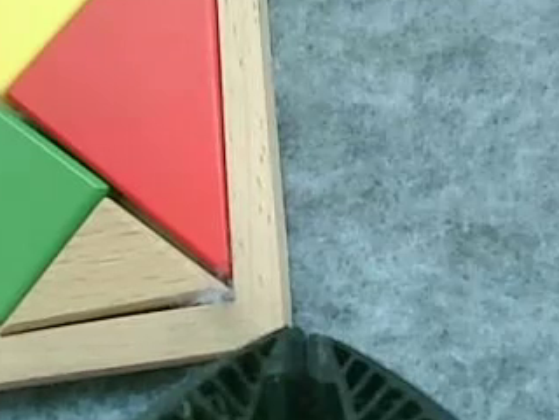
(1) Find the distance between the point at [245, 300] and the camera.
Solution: 0.148 m.
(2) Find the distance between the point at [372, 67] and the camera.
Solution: 0.163 m.
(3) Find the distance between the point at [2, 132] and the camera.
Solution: 0.172 m.
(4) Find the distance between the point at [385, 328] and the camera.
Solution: 0.146 m.
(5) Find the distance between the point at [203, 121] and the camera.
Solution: 0.161 m.
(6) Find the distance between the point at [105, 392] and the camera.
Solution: 0.158 m.
